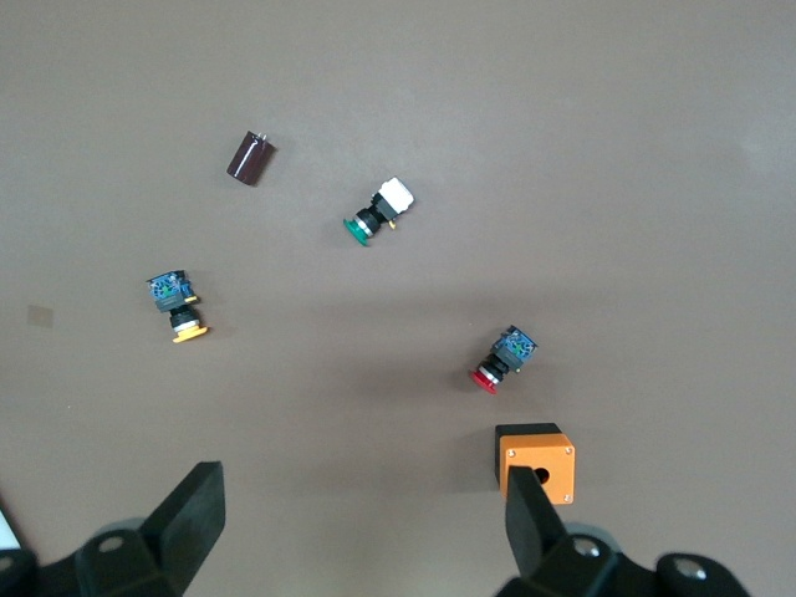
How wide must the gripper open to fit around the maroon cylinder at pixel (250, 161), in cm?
around 3 centimeters
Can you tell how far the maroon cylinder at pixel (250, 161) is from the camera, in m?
around 0.51 meters
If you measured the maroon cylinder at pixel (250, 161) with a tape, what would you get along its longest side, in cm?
around 5 centimeters
